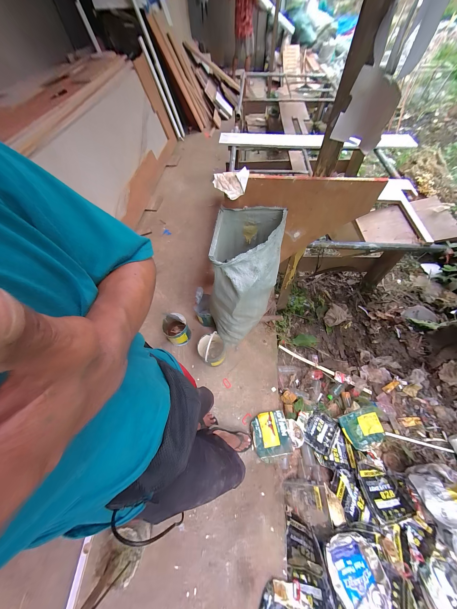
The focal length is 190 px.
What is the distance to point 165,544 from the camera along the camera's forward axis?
88.6 cm

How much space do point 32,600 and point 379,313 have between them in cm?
242.5

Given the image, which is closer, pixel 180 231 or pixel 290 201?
pixel 290 201

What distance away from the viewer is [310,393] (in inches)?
51.13

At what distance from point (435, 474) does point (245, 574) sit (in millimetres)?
1046

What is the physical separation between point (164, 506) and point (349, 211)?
1090 millimetres

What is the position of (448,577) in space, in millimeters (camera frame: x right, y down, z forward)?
(1033, 1281, 903)

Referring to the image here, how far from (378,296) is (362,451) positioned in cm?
113.4

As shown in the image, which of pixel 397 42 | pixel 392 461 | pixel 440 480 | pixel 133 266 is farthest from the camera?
pixel 392 461

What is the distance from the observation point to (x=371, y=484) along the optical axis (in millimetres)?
1017

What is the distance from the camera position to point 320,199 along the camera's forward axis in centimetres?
78.2

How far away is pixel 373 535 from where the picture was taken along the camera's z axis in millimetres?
883

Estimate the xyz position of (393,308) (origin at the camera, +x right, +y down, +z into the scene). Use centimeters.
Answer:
(130.8, 3.3, 152.1)

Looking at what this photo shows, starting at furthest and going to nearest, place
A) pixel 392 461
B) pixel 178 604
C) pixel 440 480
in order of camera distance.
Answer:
pixel 392 461
pixel 440 480
pixel 178 604

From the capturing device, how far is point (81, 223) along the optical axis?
0.221m

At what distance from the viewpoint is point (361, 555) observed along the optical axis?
848 mm

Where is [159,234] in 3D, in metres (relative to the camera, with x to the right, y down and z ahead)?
(-0.688, -0.705, 1.929)

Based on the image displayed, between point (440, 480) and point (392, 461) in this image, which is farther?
point (392, 461)

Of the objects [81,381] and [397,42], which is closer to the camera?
[81,381]

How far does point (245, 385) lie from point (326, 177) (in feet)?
3.792

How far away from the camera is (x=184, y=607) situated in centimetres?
79.7

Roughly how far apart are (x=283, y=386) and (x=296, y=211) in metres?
1.078

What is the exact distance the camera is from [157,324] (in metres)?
1.466
